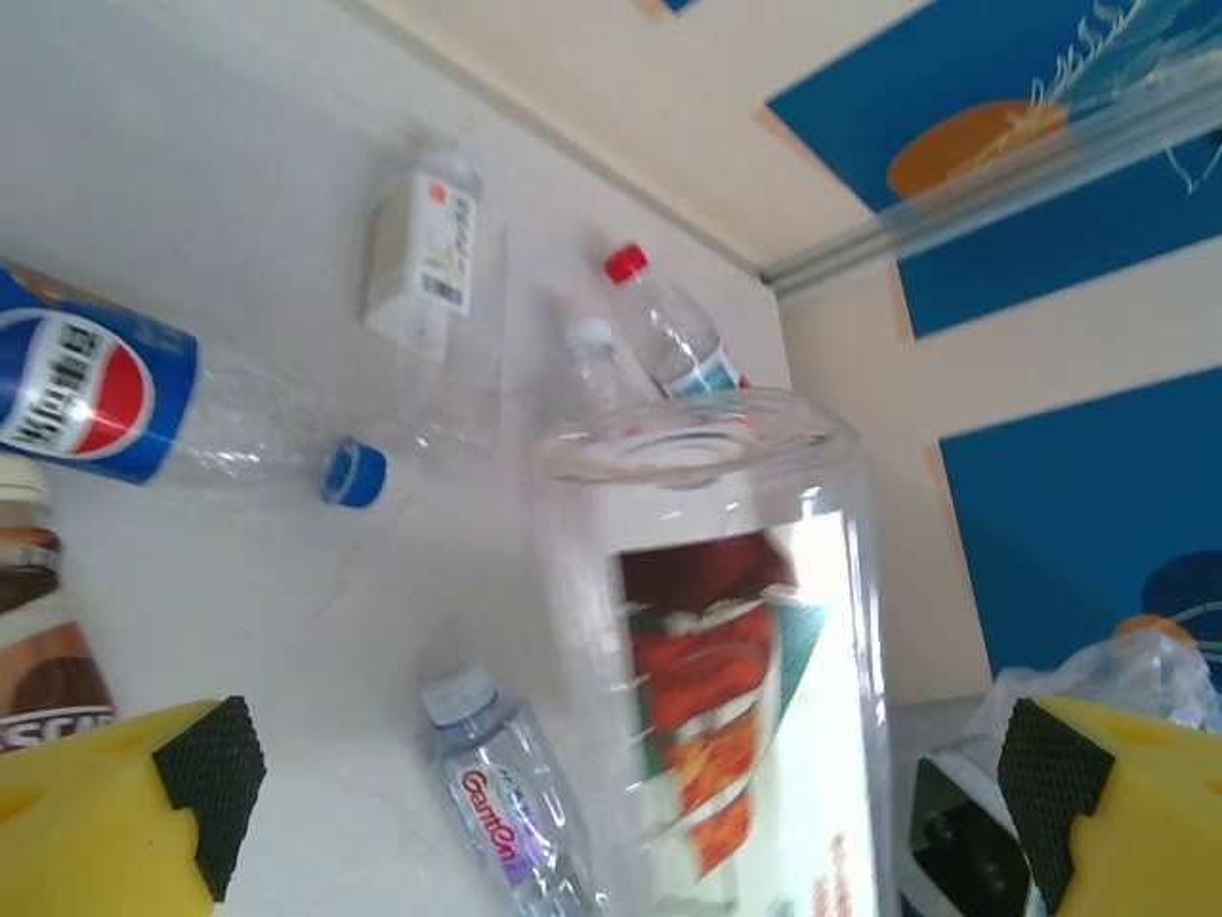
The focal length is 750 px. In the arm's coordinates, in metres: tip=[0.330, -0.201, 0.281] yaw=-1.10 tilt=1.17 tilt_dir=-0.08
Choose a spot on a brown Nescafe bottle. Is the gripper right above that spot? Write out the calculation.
Brown Nescafe bottle: at (52, 688)
Spot straight below the gripper: (4, 794)
Gap right in the image: about -0.010 m, after correcting for the viewing angle (in raw pixels, the point is right of the landing spot)
Gap up in the image: about 0.026 m
Image right, in the arm's axes = (cos(yaw), sin(yaw)) = (cos(-1.10), sin(-1.10)) = (0.454, -0.891)
Image up, in the arm's axes = (-sin(yaw), cos(yaw)) = (0.891, 0.454)
Move = gap right * image right + gap up * image up = -0.010 * (0.454, -0.891) + 0.026 * (0.891, 0.454) = (0.019, 0.021) m
Goal = tip + move = (0.330, -0.201) + (0.019, 0.021) = (0.349, -0.180) m
Distance to move = sqrt(0.019^2 + 0.021^2) = 0.028 m
Lined up (within 0.02 m)? 0.028 >= 0.02, so no
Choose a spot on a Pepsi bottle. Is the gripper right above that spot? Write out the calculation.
Pepsi bottle: at (111, 392)
Spot straight below the gripper: (4, 794)
Gap right in the image: about -0.021 m, after correcting for the viewing angle (in raw pixels, the point is right of the landing spot)
Gap up in the image: about 0.122 m
Image right, in the arm's axes = (cos(yaw), sin(yaw)) = (cos(-1.10), sin(-1.10)) = (0.454, -0.891)
Image up, in the arm's axes = (-sin(yaw), cos(yaw)) = (0.891, 0.454)
Move = gap right * image right + gap up * image up = -0.021 * (0.454, -0.891) + 0.122 * (0.891, 0.454) = (0.099, 0.074) m
Goal = tip + move = (0.330, -0.201) + (0.099, 0.074) = (0.429, -0.127) m
Distance to move = sqrt(0.099^2 + 0.074^2) = 0.124 m
Lined up (within 0.02 m)? 0.124 >= 0.02, so no
